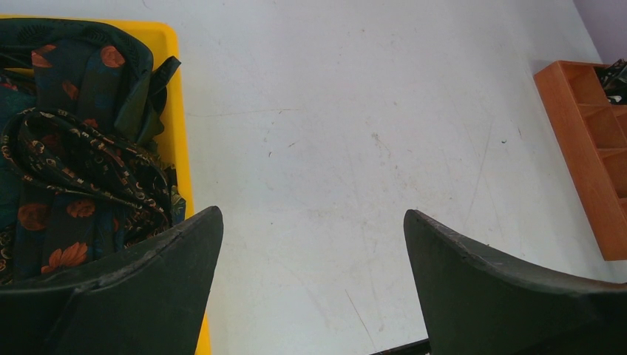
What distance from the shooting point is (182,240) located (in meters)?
0.106

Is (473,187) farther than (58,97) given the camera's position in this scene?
Yes

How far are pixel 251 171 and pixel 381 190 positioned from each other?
17.4cm

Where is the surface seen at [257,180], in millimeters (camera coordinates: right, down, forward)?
(-69, 3, 380)

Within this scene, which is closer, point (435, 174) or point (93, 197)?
point (93, 197)

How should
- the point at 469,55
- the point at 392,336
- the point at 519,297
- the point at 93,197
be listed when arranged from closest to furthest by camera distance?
the point at 519,297 < the point at 93,197 < the point at 392,336 < the point at 469,55

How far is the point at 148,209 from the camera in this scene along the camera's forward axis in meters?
0.286

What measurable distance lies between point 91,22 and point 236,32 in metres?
0.175

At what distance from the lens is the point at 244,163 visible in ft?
1.252

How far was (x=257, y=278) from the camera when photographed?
13.66 inches

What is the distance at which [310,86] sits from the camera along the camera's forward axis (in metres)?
0.443

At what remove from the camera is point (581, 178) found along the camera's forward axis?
1.745 feet

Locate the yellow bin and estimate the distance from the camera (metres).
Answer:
[179, 148], 0.302 metres

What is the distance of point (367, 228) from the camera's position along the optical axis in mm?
403

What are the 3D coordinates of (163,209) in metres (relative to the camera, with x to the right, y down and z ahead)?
(-0.140, 0.029, 0.291)

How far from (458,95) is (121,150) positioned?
19.19 inches

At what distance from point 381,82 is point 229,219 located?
0.989 ft

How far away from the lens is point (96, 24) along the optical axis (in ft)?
1.016
